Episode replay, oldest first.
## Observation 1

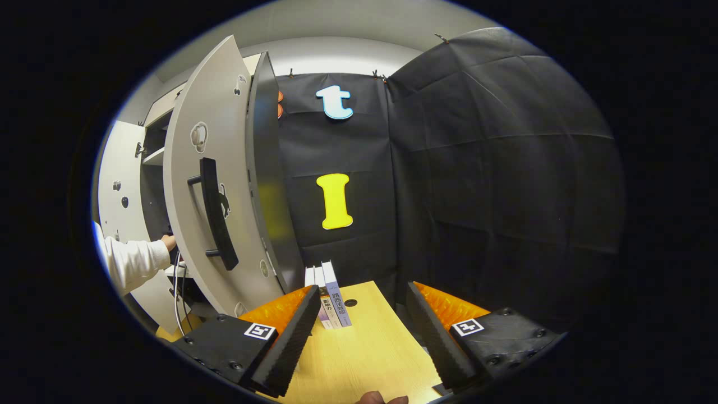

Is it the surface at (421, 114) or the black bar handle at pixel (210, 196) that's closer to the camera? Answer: The black bar handle at pixel (210, 196).
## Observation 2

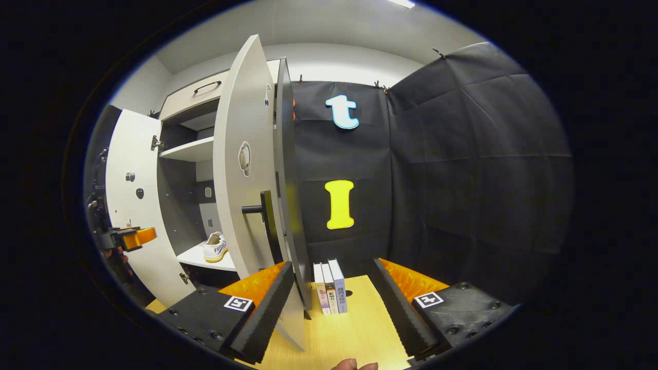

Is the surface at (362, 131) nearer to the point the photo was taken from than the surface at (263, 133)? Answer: No.
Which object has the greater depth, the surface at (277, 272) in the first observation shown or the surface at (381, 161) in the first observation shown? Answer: The surface at (381, 161) in the first observation shown.
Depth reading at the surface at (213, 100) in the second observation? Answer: Approx. 0.360 m.
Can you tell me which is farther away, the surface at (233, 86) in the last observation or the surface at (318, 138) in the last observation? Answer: The surface at (318, 138) in the last observation.
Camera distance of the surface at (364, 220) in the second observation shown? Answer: Approx. 1.038 m.
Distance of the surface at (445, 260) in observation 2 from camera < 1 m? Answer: Yes.
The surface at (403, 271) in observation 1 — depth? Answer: Approx. 1.130 m.
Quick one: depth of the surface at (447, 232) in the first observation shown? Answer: Approx. 0.769 m.
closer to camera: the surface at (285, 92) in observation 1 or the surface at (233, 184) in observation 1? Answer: The surface at (233, 184) in observation 1.
